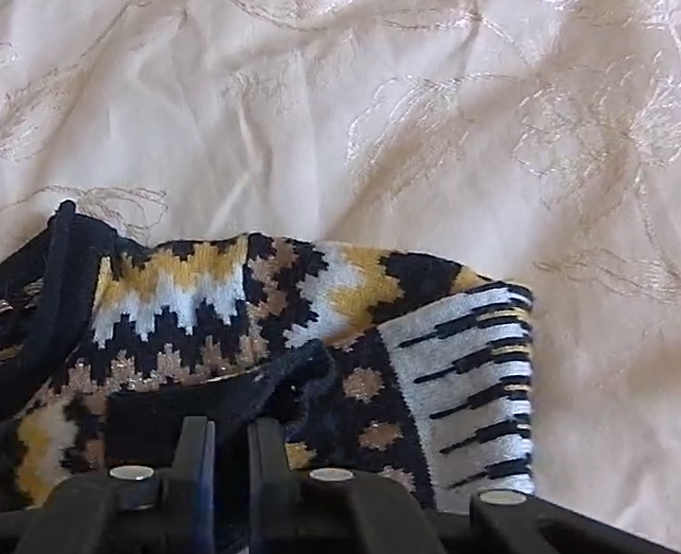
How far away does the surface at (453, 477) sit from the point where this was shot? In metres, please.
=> 0.223 meters.
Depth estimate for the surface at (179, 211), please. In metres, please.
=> 0.302 meters.
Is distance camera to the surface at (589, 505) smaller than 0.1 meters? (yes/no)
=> No.
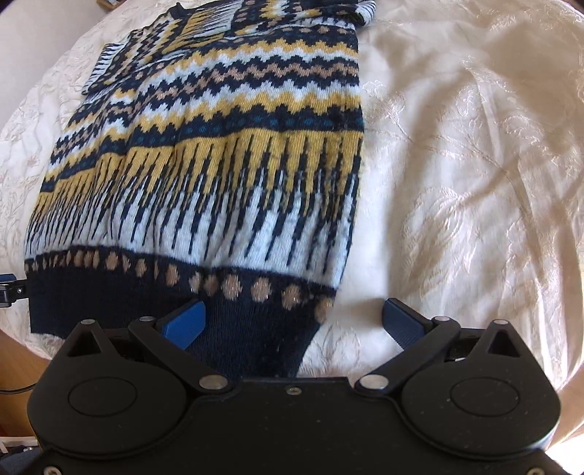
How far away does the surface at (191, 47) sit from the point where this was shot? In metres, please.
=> 0.264 meters.
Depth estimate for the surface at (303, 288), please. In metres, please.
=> 0.151 meters.
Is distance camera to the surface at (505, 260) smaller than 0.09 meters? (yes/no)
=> No.
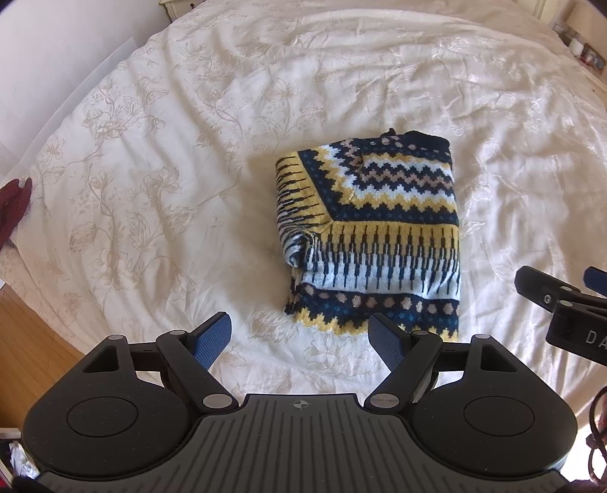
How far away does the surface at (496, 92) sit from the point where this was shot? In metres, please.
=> 0.425 meters.
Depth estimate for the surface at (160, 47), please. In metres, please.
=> 0.549 meters.
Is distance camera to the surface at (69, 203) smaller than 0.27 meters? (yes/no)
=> No.
